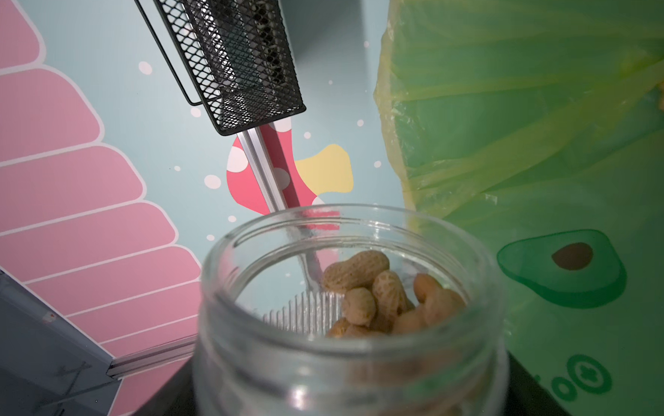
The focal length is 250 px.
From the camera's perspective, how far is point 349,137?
44.8cm

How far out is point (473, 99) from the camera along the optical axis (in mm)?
147

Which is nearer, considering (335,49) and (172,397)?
(172,397)

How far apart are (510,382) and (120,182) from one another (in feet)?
1.823

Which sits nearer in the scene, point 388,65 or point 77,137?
point 388,65

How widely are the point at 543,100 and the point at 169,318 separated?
0.783 m

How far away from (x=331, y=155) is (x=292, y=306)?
15.35 inches

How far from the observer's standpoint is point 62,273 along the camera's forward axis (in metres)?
0.521

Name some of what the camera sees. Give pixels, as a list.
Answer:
- held jar (349, 329)

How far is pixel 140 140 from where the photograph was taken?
0.408m

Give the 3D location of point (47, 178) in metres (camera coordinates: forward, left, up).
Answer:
(0.420, 0.446, 0.045)

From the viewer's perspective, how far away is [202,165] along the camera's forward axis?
0.445 metres

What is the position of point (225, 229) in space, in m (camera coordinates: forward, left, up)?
(0.527, 0.214, -0.039)

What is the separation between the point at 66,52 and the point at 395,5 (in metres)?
0.439

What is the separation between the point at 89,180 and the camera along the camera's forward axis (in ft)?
1.417

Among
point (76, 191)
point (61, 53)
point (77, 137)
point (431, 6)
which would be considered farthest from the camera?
point (76, 191)

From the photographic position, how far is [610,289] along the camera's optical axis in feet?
0.385

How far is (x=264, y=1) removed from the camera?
19.1 cm
